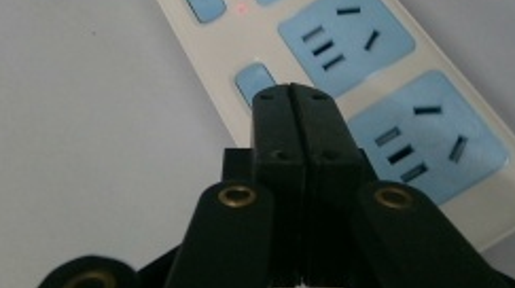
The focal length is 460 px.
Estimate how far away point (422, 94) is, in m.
0.138
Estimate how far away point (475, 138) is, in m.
0.130
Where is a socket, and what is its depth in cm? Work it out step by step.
Location: (346, 39)
Edge pixels: (300, 67), (388, 10)
Apparent size = √((388 - 300)² + (67 - 10)²) = 105 px
Actual size ≈ 3.4 cm
Distance = focal length · actual size / apparent size = 460 · 3.4 / 105 = 14.9 cm
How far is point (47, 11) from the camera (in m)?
0.227
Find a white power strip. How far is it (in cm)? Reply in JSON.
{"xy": [282, 13], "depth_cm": 16.0}
